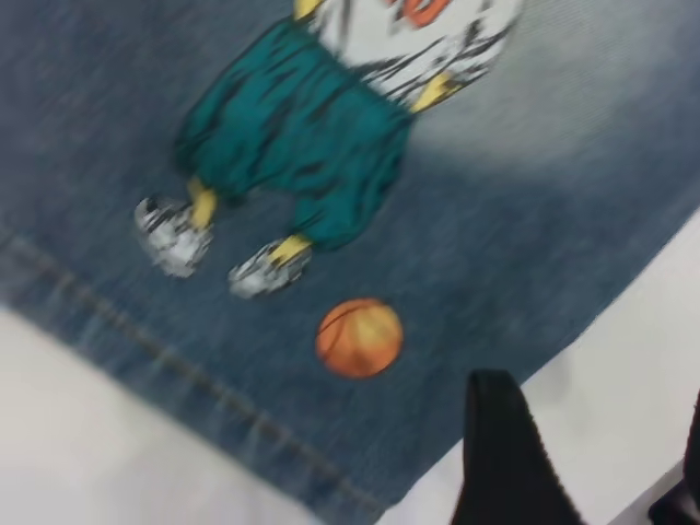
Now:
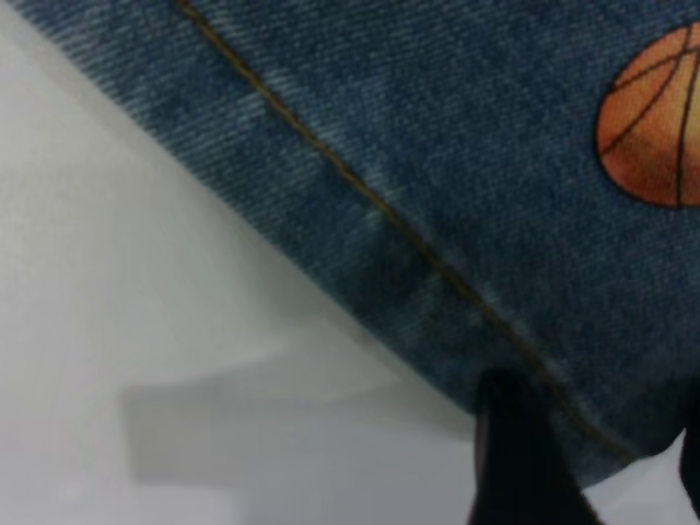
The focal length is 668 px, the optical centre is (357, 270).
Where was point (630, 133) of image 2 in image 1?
[333, 349]
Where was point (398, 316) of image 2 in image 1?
[244, 451]
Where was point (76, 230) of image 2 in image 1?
[82, 434]
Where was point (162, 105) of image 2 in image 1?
[121, 371]
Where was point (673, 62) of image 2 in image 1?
[342, 317]
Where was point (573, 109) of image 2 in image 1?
[305, 343]
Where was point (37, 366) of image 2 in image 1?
[64, 509]
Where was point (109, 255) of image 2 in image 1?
[99, 444]
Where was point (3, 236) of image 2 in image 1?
[48, 443]
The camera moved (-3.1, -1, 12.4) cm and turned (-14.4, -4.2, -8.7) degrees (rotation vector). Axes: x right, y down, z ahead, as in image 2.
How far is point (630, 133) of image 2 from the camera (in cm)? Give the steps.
Match in image 1: (333, 349)
Lens distortion: small
Corrected for the turn = (333, 349) rotated by (14.4, 4.2, 8.7) degrees = (383, 180)
Disparity in x = 383 - 630 = -247 px
Pixels from centre = 383 - 357 = 26 px
Depth = (focal length × move right - pixels from centre × move ahead) / disparity = (668 × (-3.1) - 26 × 12.4) / (-247) = (-2070.8 - 322.4) / (-247) = -2393.2 / (-247) = 9.7 cm
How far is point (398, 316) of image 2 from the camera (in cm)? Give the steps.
Match in image 1: (244, 451)
Lens distortion: small
Corrected for the turn = (244, 451) rotated by (14.4, 4.2, 8.7) degrees = (284, 264)
Disparity in x = 284 - 398 = -114 px
Pixels from centre = 284 - 357 = -73 px
Depth = (focal length × move right - pixels from centre × move ahead) / disparity = (668 × (-3.1) - (-73) × 12.4) / (-114) = (-2070.8 - (-905.2)) / (-114) = -1165.6 / (-114) = 10.2 cm
